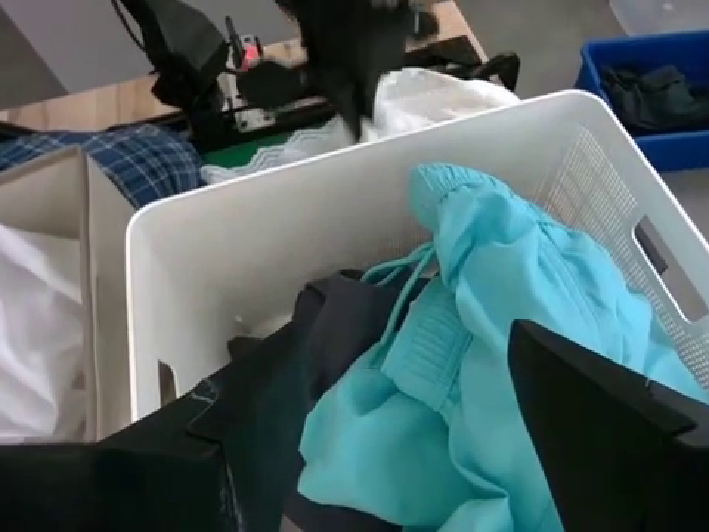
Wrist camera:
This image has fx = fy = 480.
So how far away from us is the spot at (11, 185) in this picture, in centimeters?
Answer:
39.6
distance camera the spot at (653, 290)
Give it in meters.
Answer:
0.343
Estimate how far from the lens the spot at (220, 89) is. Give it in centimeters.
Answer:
61.3
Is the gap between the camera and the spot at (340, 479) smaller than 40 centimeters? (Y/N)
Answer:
Y
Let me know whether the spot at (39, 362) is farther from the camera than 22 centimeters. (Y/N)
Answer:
Y
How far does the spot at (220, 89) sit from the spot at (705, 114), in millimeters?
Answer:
1579
